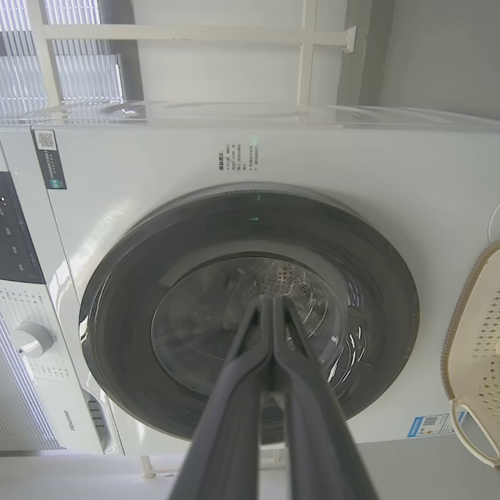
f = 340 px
Would the knob make it through a 3 centimetres-wide passage? Write 1 for yes and 0 for no.
Answer:
0
Compute the depth of the door in camera coordinates.
Answer:
About 47.5 centimetres from the camera.
